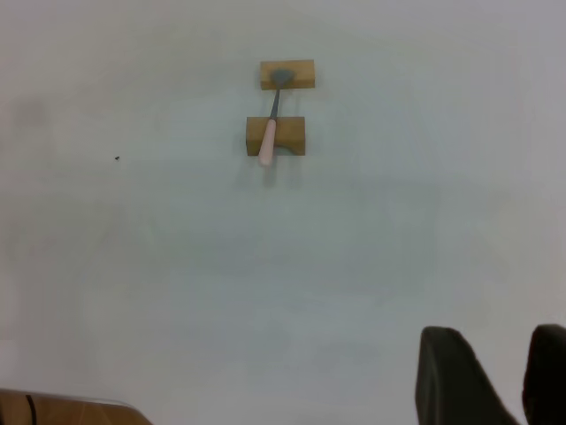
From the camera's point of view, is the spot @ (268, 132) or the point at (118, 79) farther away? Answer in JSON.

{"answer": "point at (118, 79)"}

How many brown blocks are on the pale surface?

Two

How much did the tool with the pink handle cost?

The photo doesn't show its price, so I can't tell.

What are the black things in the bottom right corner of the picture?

Gripper fingers

